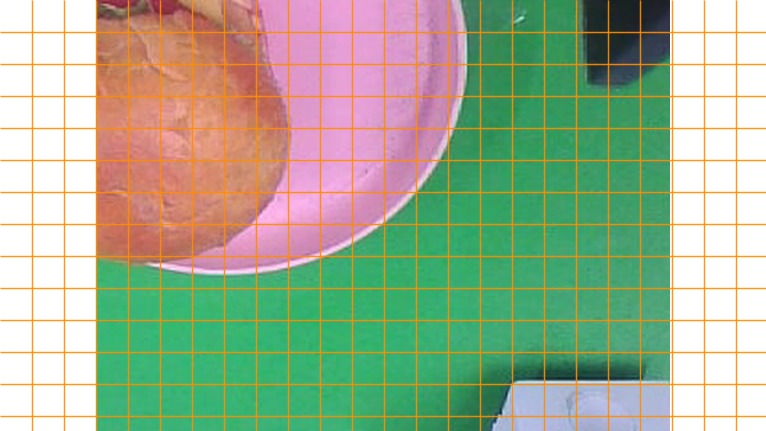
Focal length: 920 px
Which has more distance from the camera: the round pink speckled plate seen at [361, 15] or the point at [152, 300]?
the point at [152, 300]

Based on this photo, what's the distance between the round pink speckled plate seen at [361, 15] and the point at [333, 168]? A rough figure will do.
8 centimetres

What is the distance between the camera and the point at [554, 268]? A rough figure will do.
50 centimetres

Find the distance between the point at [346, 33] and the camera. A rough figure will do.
39 centimetres

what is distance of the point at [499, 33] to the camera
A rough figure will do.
41 centimetres

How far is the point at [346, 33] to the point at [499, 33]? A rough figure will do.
7 centimetres

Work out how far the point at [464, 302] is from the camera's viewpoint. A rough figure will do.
51 centimetres

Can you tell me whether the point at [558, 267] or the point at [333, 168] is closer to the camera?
the point at [333, 168]

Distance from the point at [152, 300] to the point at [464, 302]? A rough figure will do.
17 centimetres

